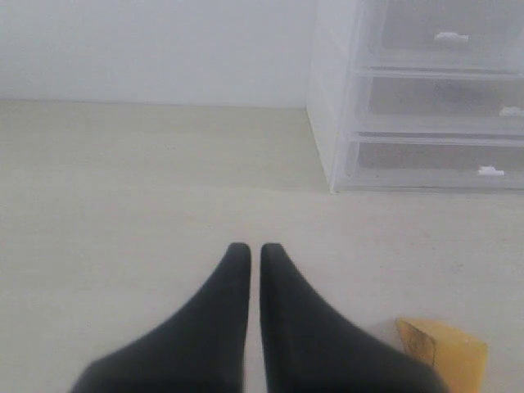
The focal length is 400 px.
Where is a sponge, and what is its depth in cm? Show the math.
Position in the image: (446, 354)
Endpoints: (398, 332), (483, 374)
Apparent size = √((483 - 398)² + (374 - 332)²) = 95 px
Actual size ≈ 6.6 cm
Depth = focal length · actual size / apparent size = 400 · 6.6 / 95 = 27.8 cm
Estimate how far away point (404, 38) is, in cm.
39.3
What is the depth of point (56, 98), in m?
0.66
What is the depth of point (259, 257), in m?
0.11
